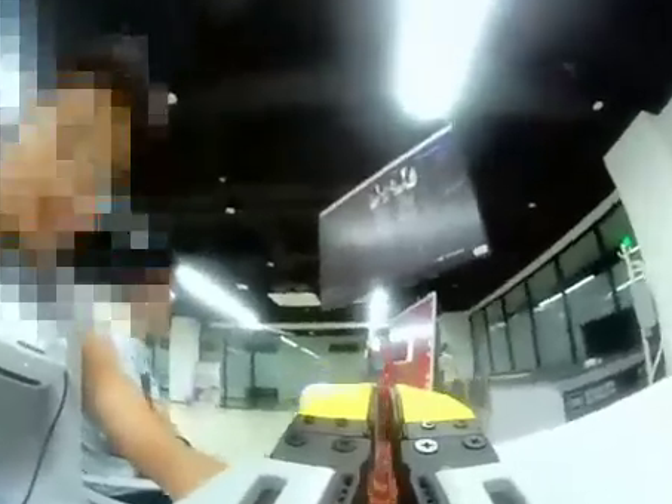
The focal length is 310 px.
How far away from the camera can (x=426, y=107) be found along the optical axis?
6.305 ft

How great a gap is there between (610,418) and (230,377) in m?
5.202

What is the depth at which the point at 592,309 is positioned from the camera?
286.9 centimetres

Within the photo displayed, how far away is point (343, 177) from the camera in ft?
8.584

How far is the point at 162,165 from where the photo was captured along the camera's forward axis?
8.114 ft

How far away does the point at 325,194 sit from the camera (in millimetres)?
2837

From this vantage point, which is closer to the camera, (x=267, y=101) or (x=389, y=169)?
(x=389, y=169)

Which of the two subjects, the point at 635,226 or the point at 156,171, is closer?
the point at 635,226

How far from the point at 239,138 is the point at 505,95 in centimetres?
198.1

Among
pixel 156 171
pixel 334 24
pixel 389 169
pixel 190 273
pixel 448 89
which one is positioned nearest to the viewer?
pixel 389 169

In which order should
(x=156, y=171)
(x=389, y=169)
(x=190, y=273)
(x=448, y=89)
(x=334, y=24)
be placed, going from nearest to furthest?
(x=389, y=169), (x=334, y=24), (x=448, y=89), (x=156, y=171), (x=190, y=273)

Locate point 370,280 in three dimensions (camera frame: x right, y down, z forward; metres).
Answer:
(0.093, 0.080, 0.857)

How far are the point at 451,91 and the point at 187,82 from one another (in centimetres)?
180.0

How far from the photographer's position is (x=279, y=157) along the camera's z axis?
8.010 ft

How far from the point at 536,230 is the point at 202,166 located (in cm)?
371.8

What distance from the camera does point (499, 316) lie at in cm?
479.1

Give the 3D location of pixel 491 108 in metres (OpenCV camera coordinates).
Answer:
(1.073, -1.019, 1.853)

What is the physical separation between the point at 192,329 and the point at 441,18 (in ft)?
18.199

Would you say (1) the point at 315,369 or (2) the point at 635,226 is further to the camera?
(1) the point at 315,369

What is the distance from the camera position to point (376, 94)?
73.45 inches

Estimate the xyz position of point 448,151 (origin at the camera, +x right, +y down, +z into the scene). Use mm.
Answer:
(265, -241, 690)

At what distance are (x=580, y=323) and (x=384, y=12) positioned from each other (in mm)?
4051

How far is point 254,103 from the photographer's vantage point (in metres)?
1.959
